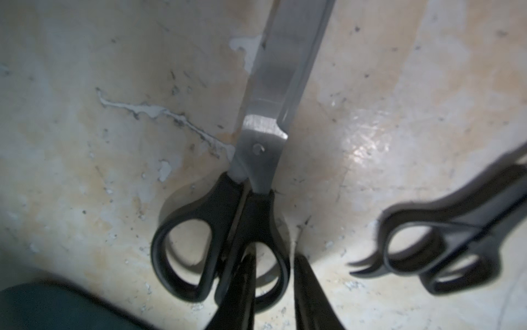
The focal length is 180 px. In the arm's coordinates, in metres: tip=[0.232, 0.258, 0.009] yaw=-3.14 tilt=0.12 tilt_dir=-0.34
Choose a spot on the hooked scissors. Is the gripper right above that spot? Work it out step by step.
Hooked scissors: at (468, 225)
Going straight down, the gripper lands at: (268, 268)
Gap right in the picture ≈ 0.076 m
Gap up in the picture ≈ 0.038 m
Picture right, in the arm's axes = (cos(yaw), sin(yaw)) = (cos(-3.14), sin(-3.14)) = (-1.000, -0.002)
Picture up, in the arm's axes = (-sin(yaw), cos(yaw)) = (0.002, -1.000)
Move = gap right * picture right + gap up * picture up = 0.076 * (-1.000, -0.002) + 0.038 * (0.002, -1.000) = (-0.076, -0.038) m
New position = tip + move = (0.232, 0.258) + (-0.076, -0.038) = (0.156, 0.220) m
Length of the move = sqrt((-0.076)^2 + (-0.038)^2) = 0.085 m
Lined up (within 0.02 m)? 0.085 >= 0.02, so no
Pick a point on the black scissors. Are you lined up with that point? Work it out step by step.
Black scissors: at (265, 159)
Going straight down, the gripper lands at: (268, 268)
Gap right in the picture ≈ -0.002 m
Gap up in the picture ≈ 0.057 m
Picture right, in the arm's axes = (cos(yaw), sin(yaw)) = (cos(-3.14), sin(-3.14)) = (-1.000, -0.002)
Picture up, in the arm's axes = (-sin(yaw), cos(yaw)) = (0.002, -1.000)
Move = gap right * picture right + gap up * picture up = -0.002 * (-1.000, -0.002) + 0.057 * (0.002, -1.000) = (0.002, -0.057) m
New position = tip + move = (0.232, 0.258) + (0.002, -0.057) = (0.234, 0.201) m
Length of the move = sqrt(0.002^2 + (-0.057)^2) = 0.057 m
Lined up (within 0.02 m)? 0.057 >= 0.02, so no
